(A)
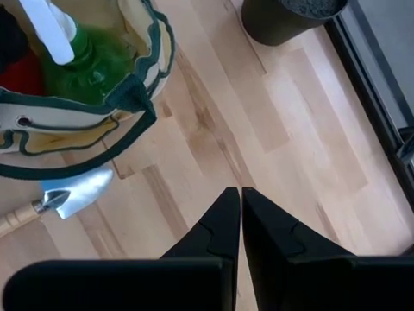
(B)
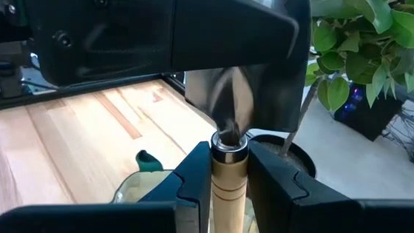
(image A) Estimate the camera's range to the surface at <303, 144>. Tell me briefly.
I'd say 0.385 m.

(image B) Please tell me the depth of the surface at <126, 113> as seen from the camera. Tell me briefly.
Estimated at 0.564 m.

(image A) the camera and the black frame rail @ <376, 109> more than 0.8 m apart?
Nope

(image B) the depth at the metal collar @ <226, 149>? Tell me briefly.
0.091 m, roughly.

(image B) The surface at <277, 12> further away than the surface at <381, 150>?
Nope

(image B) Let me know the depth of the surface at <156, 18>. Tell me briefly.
0.071 m from the camera.

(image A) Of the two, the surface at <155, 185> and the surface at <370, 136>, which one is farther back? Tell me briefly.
That would be the surface at <370, 136>.

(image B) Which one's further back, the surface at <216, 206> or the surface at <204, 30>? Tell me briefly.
I'd go with the surface at <216, 206>.

